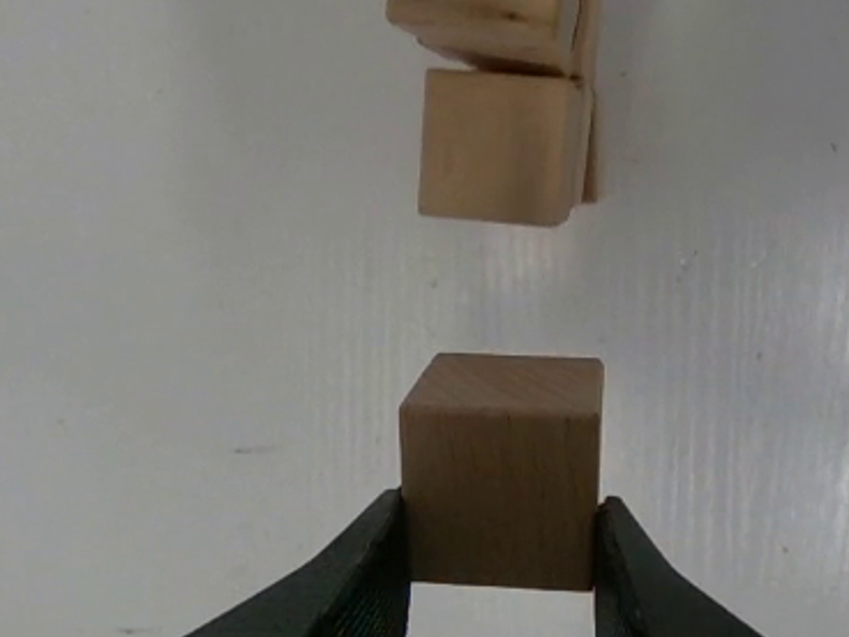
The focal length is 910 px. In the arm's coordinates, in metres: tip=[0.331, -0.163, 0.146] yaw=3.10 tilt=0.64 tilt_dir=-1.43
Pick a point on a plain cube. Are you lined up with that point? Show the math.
Plain cube: pixel (501, 474)
Spot straight below the gripper: (502, 514)
Error right in the image ≈ 0.002 m
Error up in the image ≈ 0.010 m
Image right, in the arm's axes = (cos(yaw), sin(yaw)) = (cos(3.10), sin(3.10)) = (-0.999, 0.042)
Image up, in the arm's axes = (-sin(yaw), cos(yaw)) = (-0.042, -0.999)
Move = error right × image right + error up × image up = 0.002 × (-0.999, 0.042) + 0.010 × (-0.042, -0.999) = (-0.002, -0.010) m
Goal = tip + move = (0.331, -0.163) + (-0.002, -0.010) = (0.329, -0.173) m
Length of the move = √((-0.002)² + (-0.010)²) = 0.010 m
Lined up (within 0.02 m)? 0.010 < 0.02, so yes
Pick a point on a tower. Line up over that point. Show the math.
Tower: pixel (492, 45)
Spot straight below the gripper: (502, 514)
Error right in the image ≈ -0.007 m
Error up in the image ≈ 0.077 m
Image right, in the arm's axes = (cos(yaw), sin(yaw)) = (cos(3.10), sin(3.10)) = (-0.999, 0.042)
Image up, in the arm's axes = (-sin(yaw), cos(yaw)) = (-0.042, -0.999)
Move = error right × image right + error up × image up = -0.007 × (-0.999, 0.042) + 0.077 × (-0.042, -0.999) = (0.004, -0.077) m
Goal = tip + move = (0.331, -0.163) + (0.004, -0.077) = (0.335, -0.240) m
Length of the move = √(0.004² + (-0.077)²) = 0.077 m
Lined up already (within 0.02 m)? 0.077 ≥ 0.02, so no
